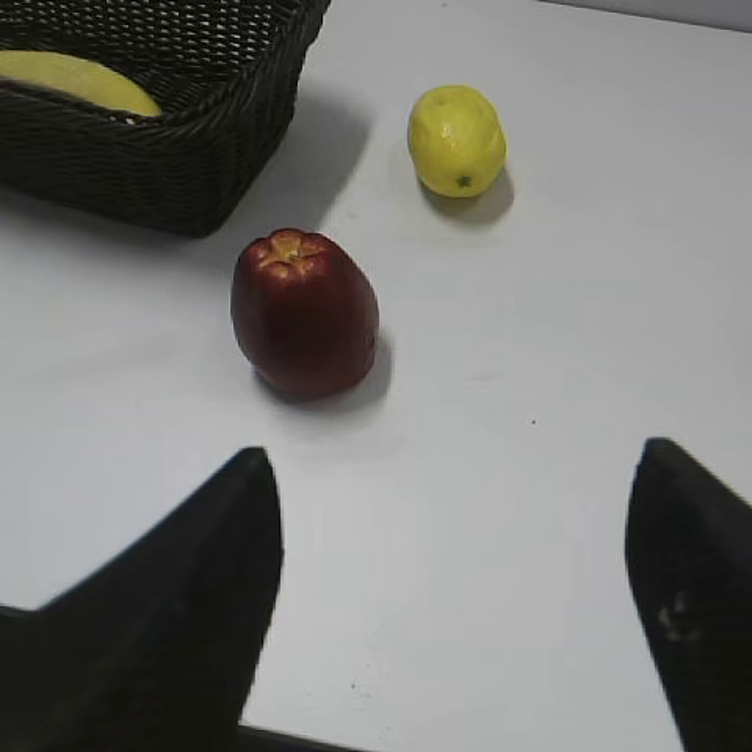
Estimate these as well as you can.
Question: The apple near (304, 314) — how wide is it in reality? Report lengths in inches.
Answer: Approx. 2.8 inches.

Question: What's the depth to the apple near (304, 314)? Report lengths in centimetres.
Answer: Approx. 36.7 centimetres.

